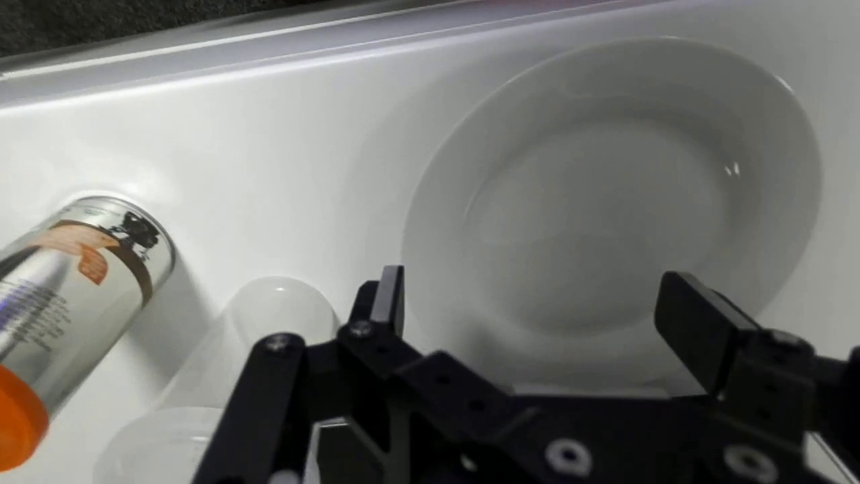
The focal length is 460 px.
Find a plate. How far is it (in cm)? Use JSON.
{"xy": [605, 202], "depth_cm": 27.8}
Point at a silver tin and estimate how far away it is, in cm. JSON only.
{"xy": [87, 289], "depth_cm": 22.9}
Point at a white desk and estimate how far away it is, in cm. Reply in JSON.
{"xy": [269, 175], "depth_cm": 27.4}
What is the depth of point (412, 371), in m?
0.094
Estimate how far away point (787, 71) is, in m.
0.242
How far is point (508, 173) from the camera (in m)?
0.268
